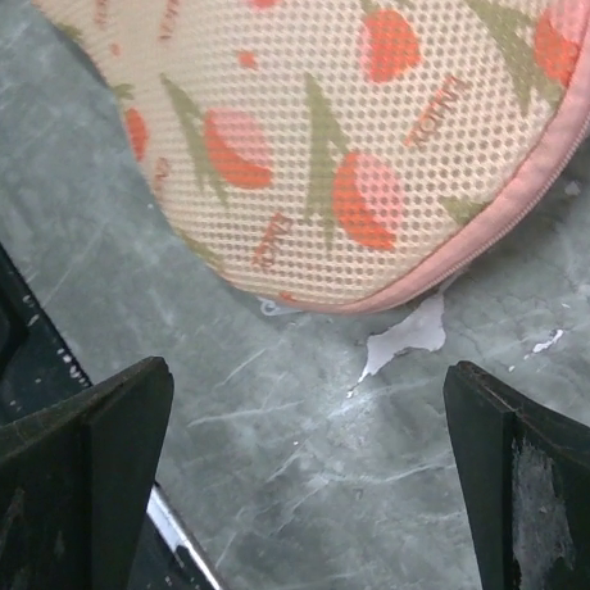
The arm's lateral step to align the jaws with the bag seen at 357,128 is 0.014 metres to the right.
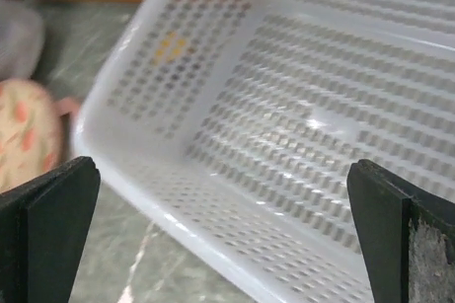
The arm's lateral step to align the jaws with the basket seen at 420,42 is 0.158 metres to the right.
